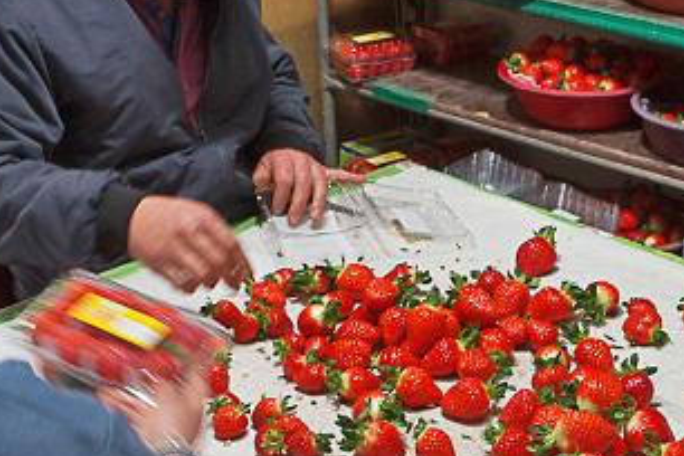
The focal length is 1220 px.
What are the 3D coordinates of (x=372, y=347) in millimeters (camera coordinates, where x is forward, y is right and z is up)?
(1904, 47, -187)

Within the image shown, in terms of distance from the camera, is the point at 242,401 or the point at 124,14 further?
the point at 124,14

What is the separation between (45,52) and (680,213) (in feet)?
7.29

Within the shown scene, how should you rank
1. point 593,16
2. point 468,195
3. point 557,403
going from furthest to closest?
point 593,16
point 468,195
point 557,403

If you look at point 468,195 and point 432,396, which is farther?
point 468,195

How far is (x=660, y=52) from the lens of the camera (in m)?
3.85

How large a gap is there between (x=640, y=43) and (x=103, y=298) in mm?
2875

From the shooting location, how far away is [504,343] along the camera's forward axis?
6.12 feet

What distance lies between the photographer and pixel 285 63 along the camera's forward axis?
269 centimetres

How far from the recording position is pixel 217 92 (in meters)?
2.46

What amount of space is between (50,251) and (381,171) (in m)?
0.82

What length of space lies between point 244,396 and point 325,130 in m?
2.72

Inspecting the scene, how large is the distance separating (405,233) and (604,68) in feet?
5.27

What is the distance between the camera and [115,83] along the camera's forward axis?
2.25 metres

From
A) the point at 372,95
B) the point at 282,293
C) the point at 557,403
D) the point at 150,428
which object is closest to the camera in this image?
the point at 150,428

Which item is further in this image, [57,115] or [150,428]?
[57,115]

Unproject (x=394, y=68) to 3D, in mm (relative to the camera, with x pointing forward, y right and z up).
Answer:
(4209, 179, 548)

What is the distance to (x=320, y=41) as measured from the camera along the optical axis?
4318mm

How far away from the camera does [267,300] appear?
6.63 ft

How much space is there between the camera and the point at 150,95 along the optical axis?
2.29m

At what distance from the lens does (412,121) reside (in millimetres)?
4701

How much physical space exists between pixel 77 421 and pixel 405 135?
3805mm

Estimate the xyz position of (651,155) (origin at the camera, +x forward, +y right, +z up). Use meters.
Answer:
(3.46, 0.87, 0.20)
